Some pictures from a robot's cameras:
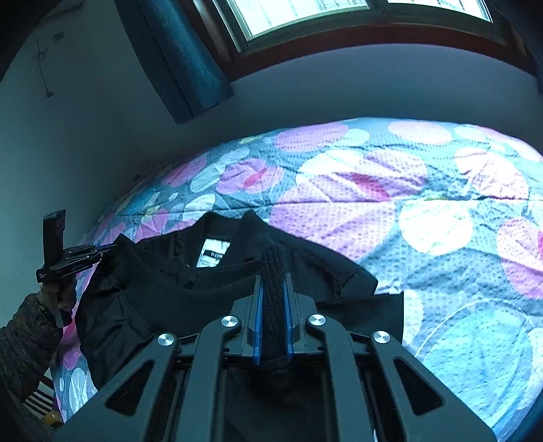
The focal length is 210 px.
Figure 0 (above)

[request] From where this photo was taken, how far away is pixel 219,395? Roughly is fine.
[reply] 4 cm
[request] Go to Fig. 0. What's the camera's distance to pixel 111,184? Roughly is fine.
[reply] 96 cm
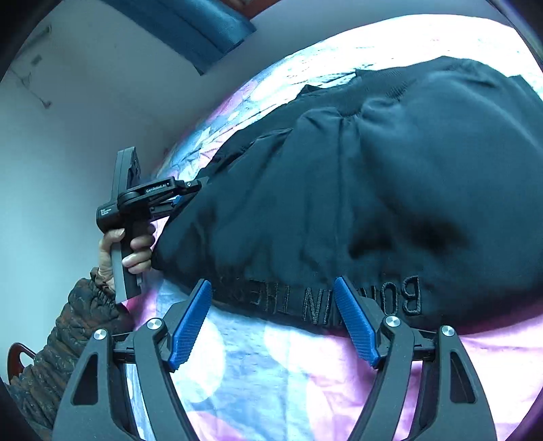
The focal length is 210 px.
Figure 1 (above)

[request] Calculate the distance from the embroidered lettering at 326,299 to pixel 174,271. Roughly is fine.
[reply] 17 cm
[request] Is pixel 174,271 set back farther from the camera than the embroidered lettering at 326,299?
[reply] yes
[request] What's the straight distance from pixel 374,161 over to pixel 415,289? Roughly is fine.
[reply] 8 cm
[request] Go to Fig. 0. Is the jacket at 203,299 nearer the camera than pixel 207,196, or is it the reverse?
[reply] the jacket at 203,299
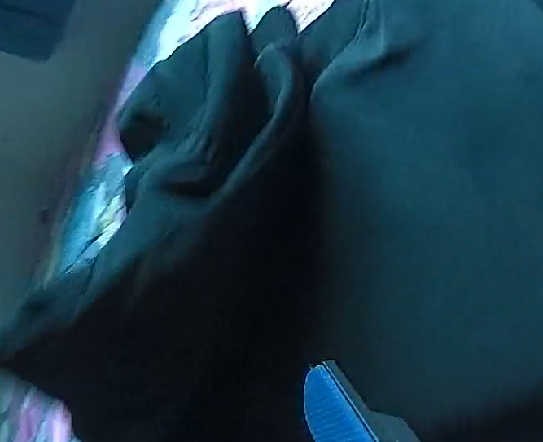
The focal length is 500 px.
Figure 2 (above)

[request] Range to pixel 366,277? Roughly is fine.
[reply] 19 cm
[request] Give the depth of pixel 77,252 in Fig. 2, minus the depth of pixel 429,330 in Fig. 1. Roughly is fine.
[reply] 69 cm
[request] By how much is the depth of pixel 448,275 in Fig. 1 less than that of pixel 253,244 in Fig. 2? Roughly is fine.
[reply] 14 cm
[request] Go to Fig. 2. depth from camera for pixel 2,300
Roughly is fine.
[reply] 119 cm
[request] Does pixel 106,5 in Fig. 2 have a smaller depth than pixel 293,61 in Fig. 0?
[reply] no
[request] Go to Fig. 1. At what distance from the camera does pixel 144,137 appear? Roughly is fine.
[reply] 97 cm
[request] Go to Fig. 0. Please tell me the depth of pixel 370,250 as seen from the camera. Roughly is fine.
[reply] 21 cm
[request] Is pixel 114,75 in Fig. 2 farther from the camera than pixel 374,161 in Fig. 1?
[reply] yes
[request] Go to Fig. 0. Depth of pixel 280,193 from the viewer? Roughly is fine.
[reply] 33 cm
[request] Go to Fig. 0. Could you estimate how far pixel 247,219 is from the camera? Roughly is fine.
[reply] 29 cm
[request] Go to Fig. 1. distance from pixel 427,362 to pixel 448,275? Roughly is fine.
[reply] 4 cm
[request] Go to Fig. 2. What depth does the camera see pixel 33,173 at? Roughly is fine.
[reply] 132 cm
